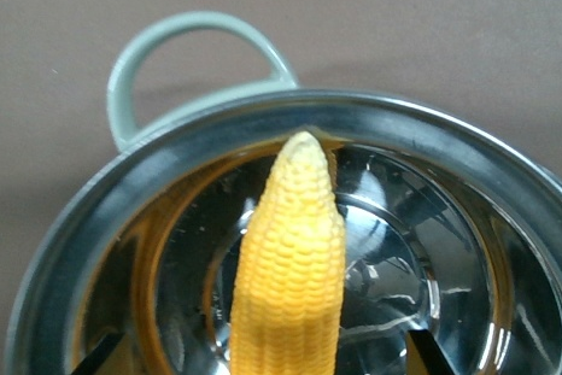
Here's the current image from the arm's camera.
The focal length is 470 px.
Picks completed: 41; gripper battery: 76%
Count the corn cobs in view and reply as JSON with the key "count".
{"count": 1}
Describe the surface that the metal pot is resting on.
The pot is resting on a plain, greyish-brown surface.
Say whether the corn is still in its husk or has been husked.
The corn has been husked, leaving its kernels exposed.
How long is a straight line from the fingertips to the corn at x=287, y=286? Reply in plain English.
0.019 m.
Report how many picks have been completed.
41 picks have been completed.
